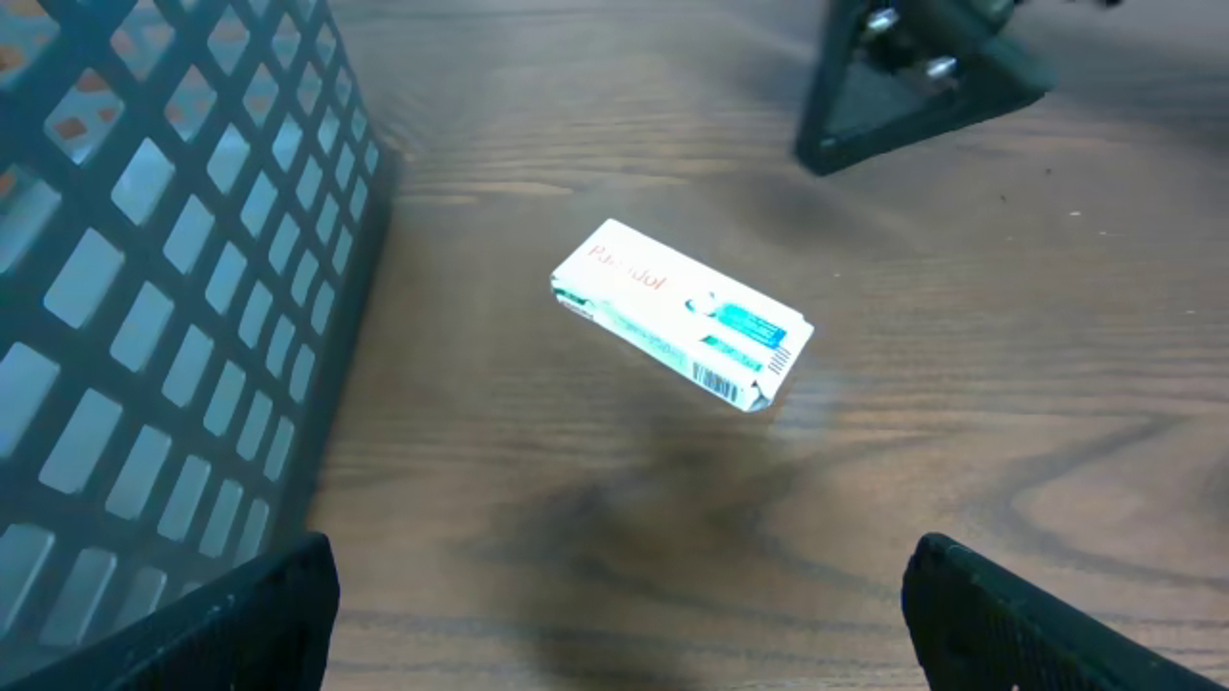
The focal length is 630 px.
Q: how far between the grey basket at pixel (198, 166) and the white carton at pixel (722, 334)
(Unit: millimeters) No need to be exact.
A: roughly 218 mm
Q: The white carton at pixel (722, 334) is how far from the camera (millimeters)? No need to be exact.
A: roughly 301 mm
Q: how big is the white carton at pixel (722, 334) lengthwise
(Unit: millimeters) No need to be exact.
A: roughly 128 mm
